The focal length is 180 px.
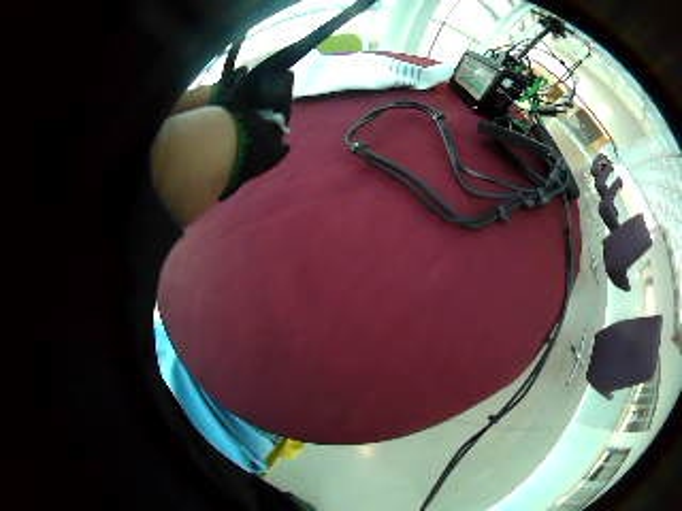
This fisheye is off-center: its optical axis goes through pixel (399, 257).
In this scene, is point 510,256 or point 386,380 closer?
point 386,380

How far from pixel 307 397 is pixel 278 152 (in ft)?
0.696

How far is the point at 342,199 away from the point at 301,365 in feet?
0.409

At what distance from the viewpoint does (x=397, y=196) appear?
133 mm

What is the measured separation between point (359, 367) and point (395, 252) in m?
0.083

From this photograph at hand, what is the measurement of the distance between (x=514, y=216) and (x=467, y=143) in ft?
0.340

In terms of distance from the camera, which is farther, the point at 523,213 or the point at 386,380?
the point at 523,213

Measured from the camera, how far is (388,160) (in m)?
0.127

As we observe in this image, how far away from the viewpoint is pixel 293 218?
115mm

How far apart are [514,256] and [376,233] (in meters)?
0.126

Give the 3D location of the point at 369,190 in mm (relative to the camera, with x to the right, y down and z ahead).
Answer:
(-24, -53, 130)

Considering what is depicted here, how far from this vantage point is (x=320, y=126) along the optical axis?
0.142m

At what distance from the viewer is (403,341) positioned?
4.28 inches

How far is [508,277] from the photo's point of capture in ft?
0.440

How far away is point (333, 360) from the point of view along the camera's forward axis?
97 millimetres

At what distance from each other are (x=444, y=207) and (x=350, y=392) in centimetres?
15.4

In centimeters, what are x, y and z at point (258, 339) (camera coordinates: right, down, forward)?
(-10.1, 5.9, 8.9)

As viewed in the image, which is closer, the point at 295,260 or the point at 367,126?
the point at 295,260

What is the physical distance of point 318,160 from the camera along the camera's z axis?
13.1 cm

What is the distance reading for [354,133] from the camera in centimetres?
13.4

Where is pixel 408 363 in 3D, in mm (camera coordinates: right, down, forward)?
(6, 72, 105)
